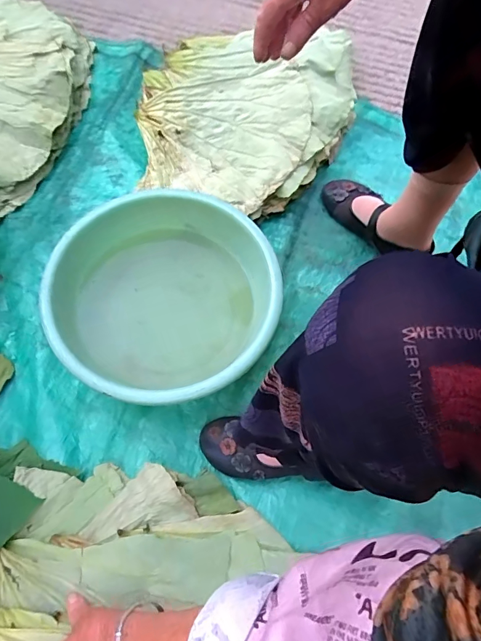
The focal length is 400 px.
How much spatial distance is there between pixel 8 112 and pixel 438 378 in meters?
0.894

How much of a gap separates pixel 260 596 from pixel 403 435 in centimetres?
16.5

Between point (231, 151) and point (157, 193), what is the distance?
19.3 cm

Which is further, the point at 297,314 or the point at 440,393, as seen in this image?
the point at 297,314

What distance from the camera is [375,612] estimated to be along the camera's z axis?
0.599ft

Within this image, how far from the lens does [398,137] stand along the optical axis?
2.888ft

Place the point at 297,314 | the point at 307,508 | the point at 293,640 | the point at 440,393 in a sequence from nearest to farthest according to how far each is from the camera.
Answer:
the point at 440,393, the point at 293,640, the point at 307,508, the point at 297,314

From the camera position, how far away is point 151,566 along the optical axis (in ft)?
1.540

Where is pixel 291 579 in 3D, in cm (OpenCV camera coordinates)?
(3.2, 16.9, 25.5)

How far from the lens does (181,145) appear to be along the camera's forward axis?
77.0 centimetres

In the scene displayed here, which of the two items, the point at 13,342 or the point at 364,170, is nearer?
the point at 13,342

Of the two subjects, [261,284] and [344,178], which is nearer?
[261,284]

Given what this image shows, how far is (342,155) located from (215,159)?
265mm

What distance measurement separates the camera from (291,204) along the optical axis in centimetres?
78.2

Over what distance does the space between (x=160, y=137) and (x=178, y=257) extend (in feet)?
0.790

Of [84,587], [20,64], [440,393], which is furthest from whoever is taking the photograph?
[20,64]

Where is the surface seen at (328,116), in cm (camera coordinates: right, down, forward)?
(16.3, -38.5, 81.0)

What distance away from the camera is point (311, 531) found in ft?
1.789

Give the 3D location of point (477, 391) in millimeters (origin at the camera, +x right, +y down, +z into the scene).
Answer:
(101, 31, 180)

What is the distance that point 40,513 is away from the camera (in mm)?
506

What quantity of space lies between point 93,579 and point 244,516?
20.2 centimetres

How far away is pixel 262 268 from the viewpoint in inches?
24.82

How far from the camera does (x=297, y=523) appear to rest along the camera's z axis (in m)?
0.549
